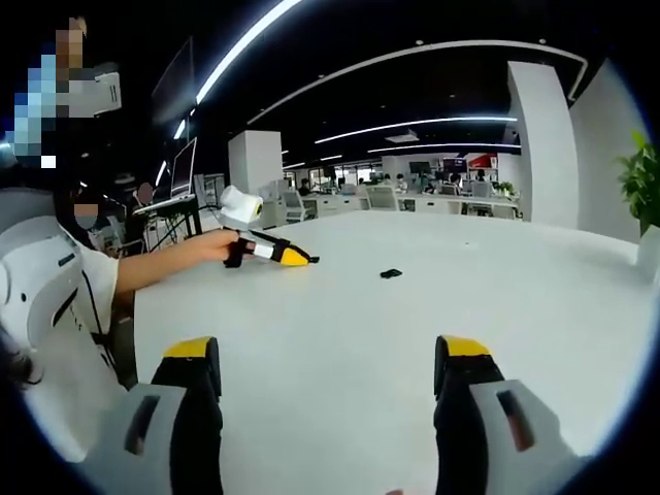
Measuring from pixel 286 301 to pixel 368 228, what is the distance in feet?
1.58

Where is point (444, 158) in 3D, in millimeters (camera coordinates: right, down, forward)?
(2842, -2167, 4442)

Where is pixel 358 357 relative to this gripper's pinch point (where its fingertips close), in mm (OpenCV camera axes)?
(14, 38, 39)

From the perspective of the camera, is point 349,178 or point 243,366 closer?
point 243,366

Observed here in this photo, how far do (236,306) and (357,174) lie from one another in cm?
524.4

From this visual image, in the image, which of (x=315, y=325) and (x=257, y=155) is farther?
(x=257, y=155)

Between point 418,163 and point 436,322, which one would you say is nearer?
point 436,322

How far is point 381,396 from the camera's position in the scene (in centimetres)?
12.3

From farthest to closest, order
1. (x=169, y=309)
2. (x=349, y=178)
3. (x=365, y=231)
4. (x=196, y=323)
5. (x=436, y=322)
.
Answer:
1. (x=349, y=178)
2. (x=365, y=231)
3. (x=169, y=309)
4. (x=196, y=323)
5. (x=436, y=322)

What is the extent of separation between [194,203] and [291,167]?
4961mm

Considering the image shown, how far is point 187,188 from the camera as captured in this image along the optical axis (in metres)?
0.73

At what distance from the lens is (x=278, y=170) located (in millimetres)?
5050

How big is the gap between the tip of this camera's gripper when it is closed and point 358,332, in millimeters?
80

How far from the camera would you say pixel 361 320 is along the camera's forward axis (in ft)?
0.73

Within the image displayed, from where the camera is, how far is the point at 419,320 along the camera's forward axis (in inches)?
8.13

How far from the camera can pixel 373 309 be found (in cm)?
23.9

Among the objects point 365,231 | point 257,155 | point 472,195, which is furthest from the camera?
point 257,155

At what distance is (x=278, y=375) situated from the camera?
15.0 cm

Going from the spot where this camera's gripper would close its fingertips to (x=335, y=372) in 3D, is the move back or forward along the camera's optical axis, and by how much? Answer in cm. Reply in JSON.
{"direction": "forward", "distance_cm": 2.4}

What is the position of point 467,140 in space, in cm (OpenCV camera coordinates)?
(346.1, -264.5, 411.7)

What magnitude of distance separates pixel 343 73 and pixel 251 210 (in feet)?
10.97

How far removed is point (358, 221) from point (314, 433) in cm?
80.8

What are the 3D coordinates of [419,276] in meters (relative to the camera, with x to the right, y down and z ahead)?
(0.138, 0.045, 0.309)

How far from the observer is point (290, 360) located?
169 mm

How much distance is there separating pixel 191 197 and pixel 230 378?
2.634 feet

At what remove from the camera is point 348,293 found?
0.28 m

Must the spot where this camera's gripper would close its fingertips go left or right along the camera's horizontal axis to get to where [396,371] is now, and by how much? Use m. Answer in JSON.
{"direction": "right", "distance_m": 0.042}
